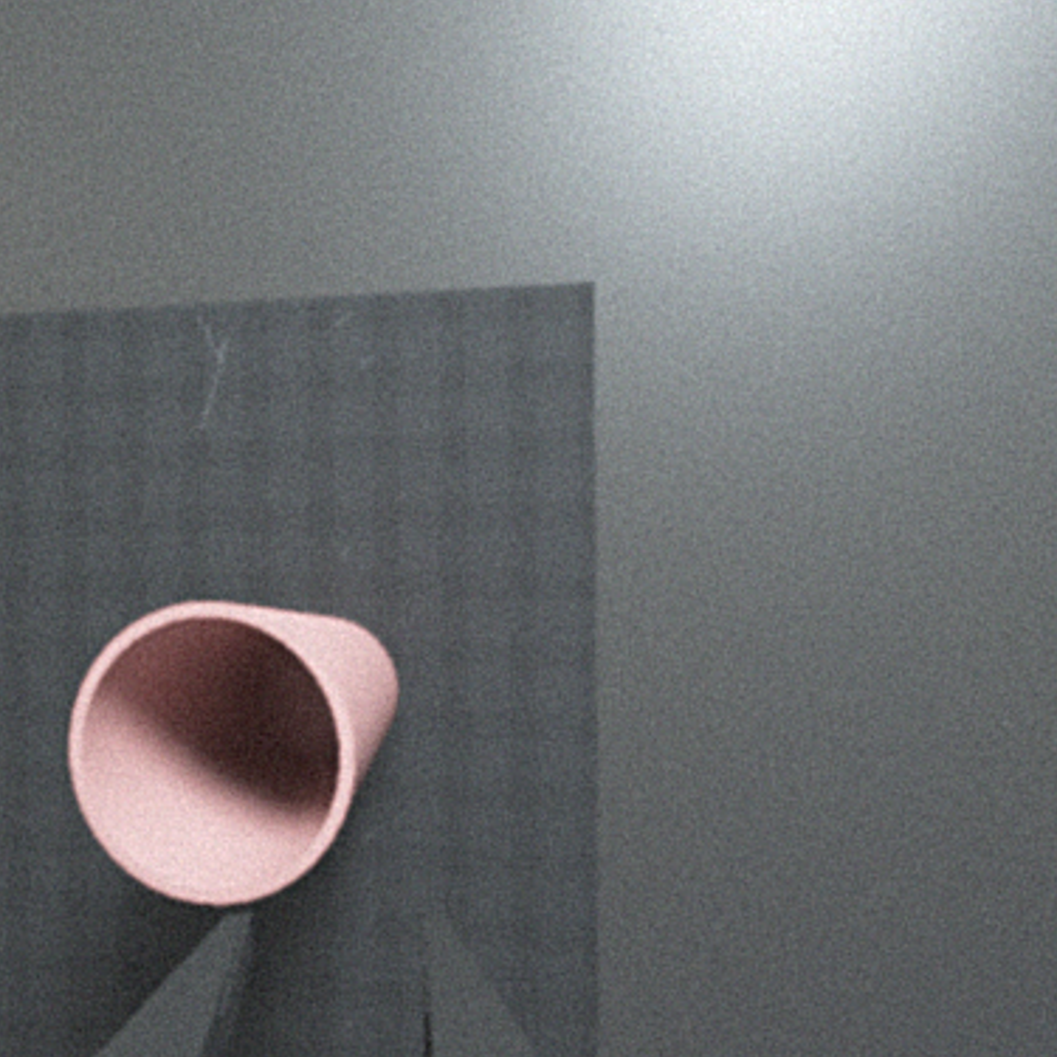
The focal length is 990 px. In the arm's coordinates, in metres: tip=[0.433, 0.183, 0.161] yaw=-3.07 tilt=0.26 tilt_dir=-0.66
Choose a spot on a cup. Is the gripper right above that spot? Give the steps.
Cup: at (226, 745)
Where the gripper would land: (475, 727)
Error right in the image ≈ -0.072 m
Error up in the image ≈ -0.001 m
Image right, in the arm's axes = (cos(yaw), sin(yaw)) = (cos(-3.07), sin(-3.07)) = (-0.997, -0.072)
Image up, in the arm's axes = (-sin(yaw), cos(yaw)) = (0.072, -0.997)
Move = error right × image right + error up × image up = -0.072 × (-0.997, -0.072) + (-0.001) × (0.072, -0.997) = (0.072, 0.006) m
Target = tip + move = (0.433, 0.183) + (0.072, 0.006) = (0.505, 0.189) m
Length of the move = √(0.072² + 0.006²) = 0.072 m
Lined up (within 0.02 m)? 0.072 ≥ 0.02, so no
